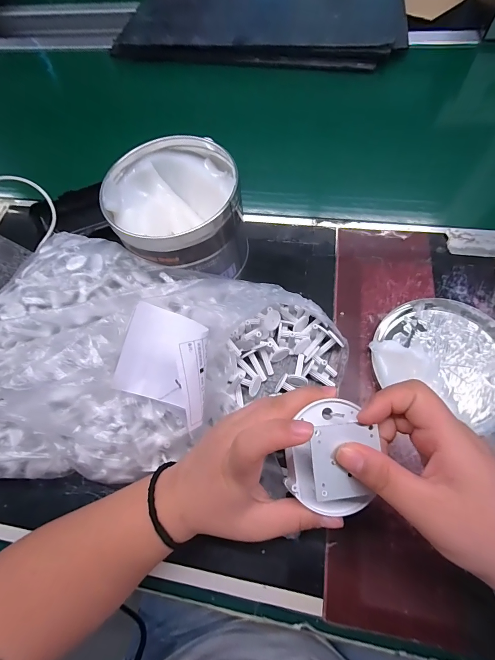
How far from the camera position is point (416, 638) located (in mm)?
222

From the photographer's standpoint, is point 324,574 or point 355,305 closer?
point 324,574

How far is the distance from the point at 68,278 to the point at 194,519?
23.7cm

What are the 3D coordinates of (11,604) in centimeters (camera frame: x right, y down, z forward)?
(-14.8, 17.2, 19.6)

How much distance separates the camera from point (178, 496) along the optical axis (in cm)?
21.3

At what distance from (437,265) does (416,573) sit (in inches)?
11.28

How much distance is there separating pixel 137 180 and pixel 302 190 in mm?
574

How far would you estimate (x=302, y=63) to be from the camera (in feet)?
1.736

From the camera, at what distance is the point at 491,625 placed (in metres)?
0.217

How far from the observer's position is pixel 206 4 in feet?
1.937

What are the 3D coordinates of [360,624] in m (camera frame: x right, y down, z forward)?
(0.083, 0.216, 0.229)

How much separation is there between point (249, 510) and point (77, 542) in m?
0.124

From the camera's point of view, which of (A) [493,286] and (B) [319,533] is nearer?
(B) [319,533]

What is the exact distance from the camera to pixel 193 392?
235 millimetres

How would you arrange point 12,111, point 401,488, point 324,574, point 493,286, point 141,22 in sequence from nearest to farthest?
point 401,488, point 324,574, point 493,286, point 141,22, point 12,111

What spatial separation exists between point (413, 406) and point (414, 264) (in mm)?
223

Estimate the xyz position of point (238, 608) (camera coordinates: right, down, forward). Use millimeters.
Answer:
(-7, 212, 237)

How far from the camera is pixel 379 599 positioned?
23.4cm

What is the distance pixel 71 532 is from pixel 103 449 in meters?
0.059

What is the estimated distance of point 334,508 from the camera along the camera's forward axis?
19.8cm

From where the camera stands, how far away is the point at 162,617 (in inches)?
15.28

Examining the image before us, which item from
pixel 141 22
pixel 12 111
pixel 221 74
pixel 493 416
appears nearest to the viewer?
pixel 493 416

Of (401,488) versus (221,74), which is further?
(221,74)
